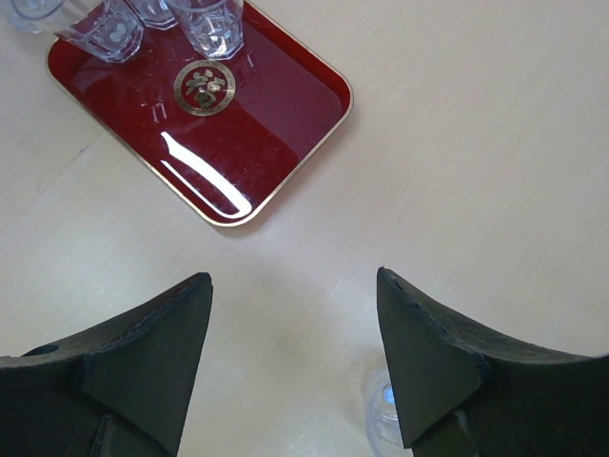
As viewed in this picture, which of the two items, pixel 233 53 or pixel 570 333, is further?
pixel 233 53

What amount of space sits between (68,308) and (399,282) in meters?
0.290

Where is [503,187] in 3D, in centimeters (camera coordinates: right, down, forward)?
(17.0, -3.8, 32.3)

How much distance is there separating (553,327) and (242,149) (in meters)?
0.297

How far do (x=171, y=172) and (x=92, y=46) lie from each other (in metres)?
0.128

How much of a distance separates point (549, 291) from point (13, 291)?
441mm

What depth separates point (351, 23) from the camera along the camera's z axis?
350 millimetres

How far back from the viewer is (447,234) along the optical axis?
31.5 cm

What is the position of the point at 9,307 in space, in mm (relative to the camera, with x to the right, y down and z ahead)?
(-243, 62, 303)

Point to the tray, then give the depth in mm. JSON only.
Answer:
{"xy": [267, 125], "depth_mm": 329}

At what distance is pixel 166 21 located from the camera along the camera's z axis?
34.0 cm

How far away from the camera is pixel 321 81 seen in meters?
0.334

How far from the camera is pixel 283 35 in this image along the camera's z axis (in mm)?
331

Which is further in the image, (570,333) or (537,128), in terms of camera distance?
(537,128)

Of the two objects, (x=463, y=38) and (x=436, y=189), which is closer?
(x=436, y=189)

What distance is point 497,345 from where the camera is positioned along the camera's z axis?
0.075m

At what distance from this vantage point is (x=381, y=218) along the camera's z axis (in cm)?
31.7

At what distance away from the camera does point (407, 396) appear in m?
0.105
